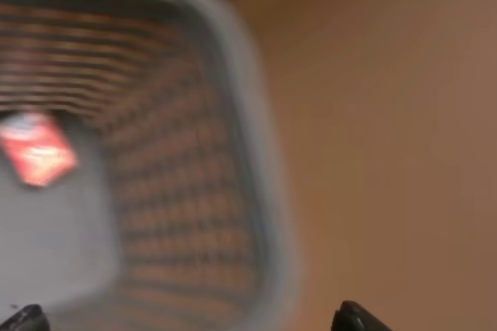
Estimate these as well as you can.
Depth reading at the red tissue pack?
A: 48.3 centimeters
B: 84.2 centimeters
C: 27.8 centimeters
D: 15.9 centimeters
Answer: A: 48.3 centimeters
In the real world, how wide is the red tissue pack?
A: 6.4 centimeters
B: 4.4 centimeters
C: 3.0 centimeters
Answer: A: 6.4 centimeters
